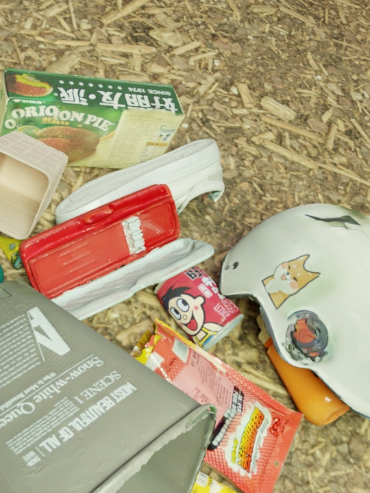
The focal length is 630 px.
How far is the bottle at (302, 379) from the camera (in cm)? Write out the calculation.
Edges: (256, 317), (347, 411)
Real size ≈ 15.7 cm
Size in the image = √((347 − 256)² + (411 − 317)²) = 131 px
Distance = focal length × real size / size in the image = 630 × 15.7 / 131 = 75.5 cm
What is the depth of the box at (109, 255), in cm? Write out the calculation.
Edges: (30, 284), (178, 214)
Real size ≈ 18.6 cm
Size in the image = √((178 − 30)² + (284 − 214)²) = 164 px
Distance = focal length × real size / size in the image = 630 × 18.6 / 164 = 71.5 cm
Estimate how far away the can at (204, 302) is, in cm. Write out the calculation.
Edges: (171, 277), (225, 335)
Real size ≈ 9.6 cm
Size in the image = √((225 − 171)² + (335 − 277)²) = 79 px
Distance = focal length × real size / size in the image = 630 × 9.6 / 79 = 76.6 cm
